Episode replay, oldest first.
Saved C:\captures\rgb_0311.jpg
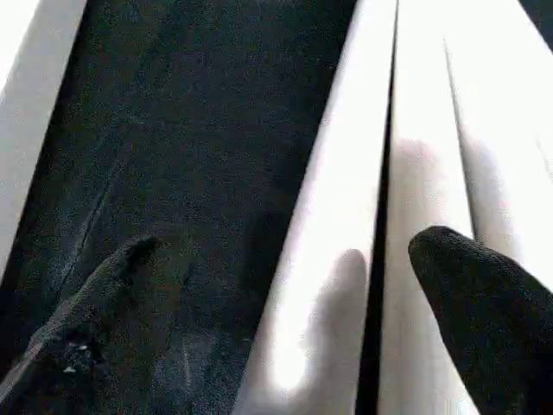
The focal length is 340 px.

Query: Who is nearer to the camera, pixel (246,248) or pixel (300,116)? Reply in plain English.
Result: It looks like pixel (246,248) is nearer.
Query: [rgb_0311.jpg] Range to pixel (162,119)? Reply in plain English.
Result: Roughly 21.6 centimeters.
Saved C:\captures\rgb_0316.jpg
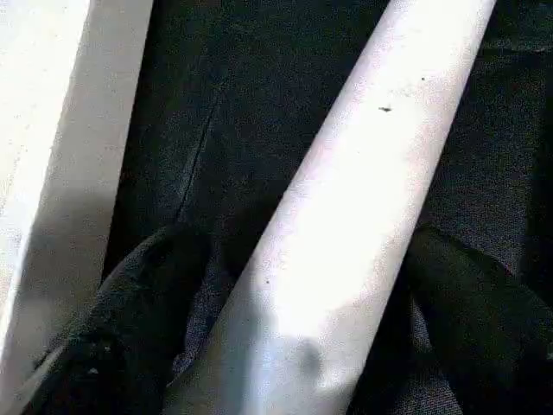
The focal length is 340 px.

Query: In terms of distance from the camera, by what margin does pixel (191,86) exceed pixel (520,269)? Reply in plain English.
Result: My estimate is 5.5 centimeters.
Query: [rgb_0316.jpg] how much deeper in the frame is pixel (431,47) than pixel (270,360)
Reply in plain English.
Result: Something like 2.1 centimeters.
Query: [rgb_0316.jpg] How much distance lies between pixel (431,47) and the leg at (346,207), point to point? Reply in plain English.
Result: The distance is about 5.5 centimeters.
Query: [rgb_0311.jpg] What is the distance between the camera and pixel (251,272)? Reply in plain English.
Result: The camera is 17.4 centimeters from pixel (251,272).
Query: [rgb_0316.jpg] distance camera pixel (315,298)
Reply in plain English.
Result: Its depth is about 8.0 centimeters.
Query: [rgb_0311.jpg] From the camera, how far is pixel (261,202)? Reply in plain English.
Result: 19.4 centimeters, roughly.
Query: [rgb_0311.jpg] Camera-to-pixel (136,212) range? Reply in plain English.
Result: 18.4 centimeters from the camera.
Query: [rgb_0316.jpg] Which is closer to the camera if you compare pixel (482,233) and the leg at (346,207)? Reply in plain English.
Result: I'd say the leg at (346,207).
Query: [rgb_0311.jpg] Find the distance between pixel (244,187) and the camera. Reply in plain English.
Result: Around 19.7 centimeters.
